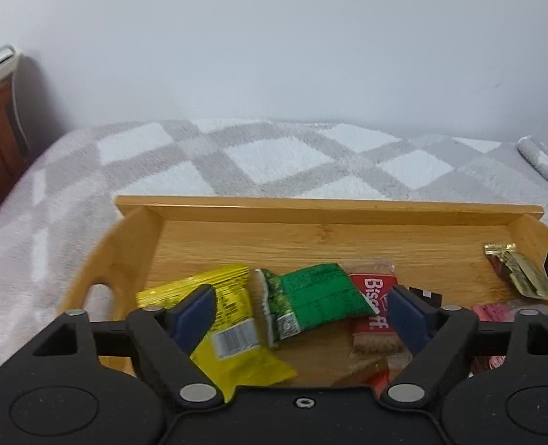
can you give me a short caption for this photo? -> a robot gripper reaching over a tray of colorful snack packets.
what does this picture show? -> a black gripper with blue pads is in front of a wooden tray holding yellow, green, red and gold packets, set on a grey and white diamond-patterned cloth with a pale wall behind.
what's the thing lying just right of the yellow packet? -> it's a shiny green packet with a bit of white at its left end.
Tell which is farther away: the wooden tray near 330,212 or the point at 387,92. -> The point at 387,92
